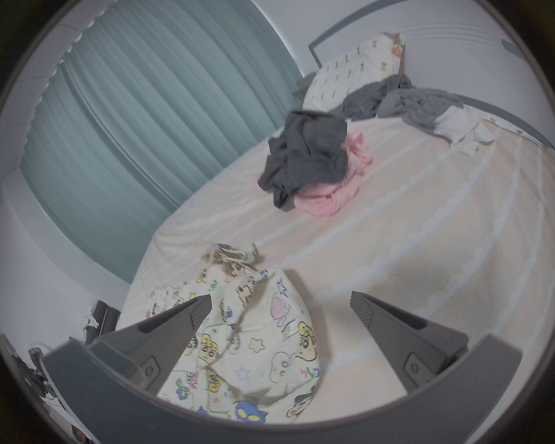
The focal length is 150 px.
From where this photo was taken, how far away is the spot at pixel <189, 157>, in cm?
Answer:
113.1 cm
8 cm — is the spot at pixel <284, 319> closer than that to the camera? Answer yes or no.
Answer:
no
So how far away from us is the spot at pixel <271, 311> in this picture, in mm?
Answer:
196 mm
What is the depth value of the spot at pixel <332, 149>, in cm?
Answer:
22.7 cm
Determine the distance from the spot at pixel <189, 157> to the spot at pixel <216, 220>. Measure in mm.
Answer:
1013 mm
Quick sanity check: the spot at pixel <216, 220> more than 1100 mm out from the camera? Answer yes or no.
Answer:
no
